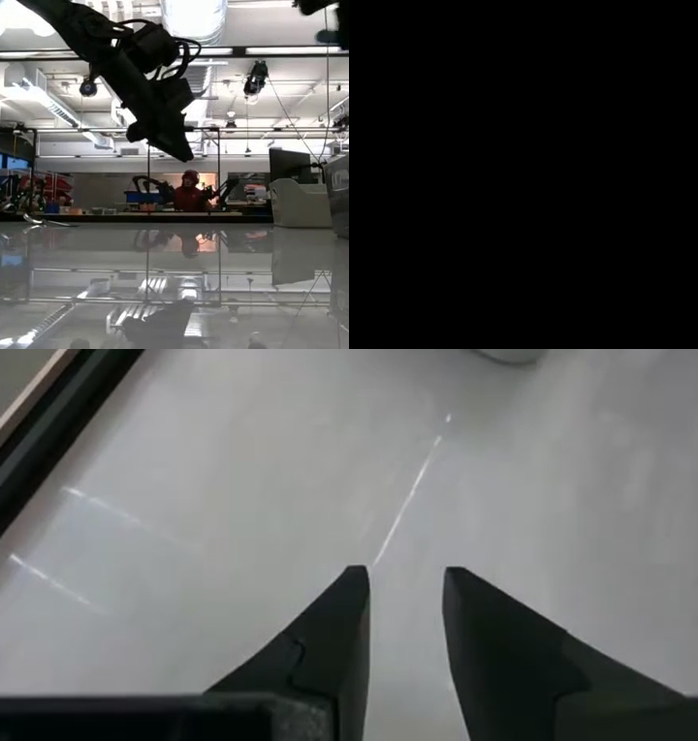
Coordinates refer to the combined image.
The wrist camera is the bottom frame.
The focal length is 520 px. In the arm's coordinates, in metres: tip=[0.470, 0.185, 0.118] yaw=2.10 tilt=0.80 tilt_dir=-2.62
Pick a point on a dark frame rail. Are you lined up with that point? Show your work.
Dark frame rail: at (38, 397)
Spot straight below the gripper: (385, 666)
Offset right in the image: about -0.164 m
Offset up in the image: about 0.119 m
Image right, in the arm's axes = (cos(yaw), sin(yaw)) = (cos(2.10), sin(2.10)) = (-0.505, 0.863)
Image up, in the arm's axes = (-sin(yaw), cos(yaw)) = (-0.863, -0.505)
Move = offset right * image right + offset up * image up = -0.164 * (-0.505, 0.863) + 0.119 * (-0.863, -0.505) = (-0.020, -0.202) m
New position = tip + move = (0.470, 0.185) + (-0.020, -0.202) = (0.450, -0.017) m
Distance to move = sqrt((-0.020)^2 + (-0.202)^2) = 0.203 m
Lined up (within 0.02 m)? 0.203 >= 0.02, so no
